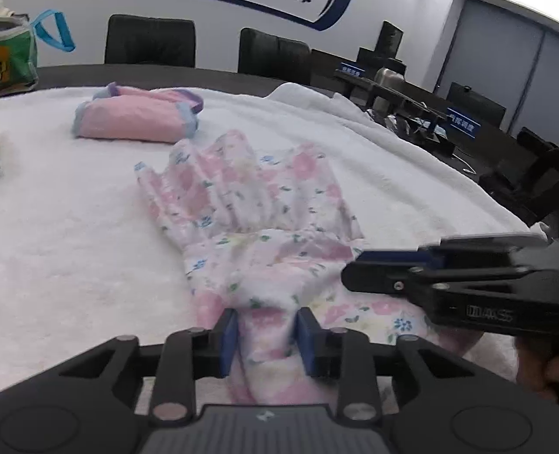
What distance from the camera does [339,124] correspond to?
0.67 m

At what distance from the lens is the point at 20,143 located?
268 mm

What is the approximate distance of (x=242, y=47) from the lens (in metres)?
1.54

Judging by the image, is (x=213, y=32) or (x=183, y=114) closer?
(x=183, y=114)

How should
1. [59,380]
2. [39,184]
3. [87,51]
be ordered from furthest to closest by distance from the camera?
[87,51], [39,184], [59,380]

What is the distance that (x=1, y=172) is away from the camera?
0.22 meters

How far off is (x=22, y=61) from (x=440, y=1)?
14.301ft

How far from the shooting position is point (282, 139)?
1.609ft

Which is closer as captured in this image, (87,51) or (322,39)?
(87,51)

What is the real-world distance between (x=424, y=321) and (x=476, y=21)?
4400mm

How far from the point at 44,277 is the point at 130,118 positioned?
237 mm

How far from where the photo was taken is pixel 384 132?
2.197 ft

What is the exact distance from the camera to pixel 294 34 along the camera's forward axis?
9.077 ft

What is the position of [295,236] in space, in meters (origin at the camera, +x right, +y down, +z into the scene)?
(0.009, 0.006, 0.190)

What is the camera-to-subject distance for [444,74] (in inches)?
132.09

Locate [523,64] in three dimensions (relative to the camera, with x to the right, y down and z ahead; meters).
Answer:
(2.748, -1.852, 2.545)

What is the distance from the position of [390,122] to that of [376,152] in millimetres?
380

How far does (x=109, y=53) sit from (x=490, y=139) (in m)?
2.32

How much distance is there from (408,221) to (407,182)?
137 millimetres

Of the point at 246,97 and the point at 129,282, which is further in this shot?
the point at 246,97

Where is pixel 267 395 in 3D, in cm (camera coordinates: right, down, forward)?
(-0.4, 6.5, 11.4)

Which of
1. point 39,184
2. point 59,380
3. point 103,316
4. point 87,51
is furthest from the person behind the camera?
point 87,51

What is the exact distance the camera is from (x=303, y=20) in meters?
2.71
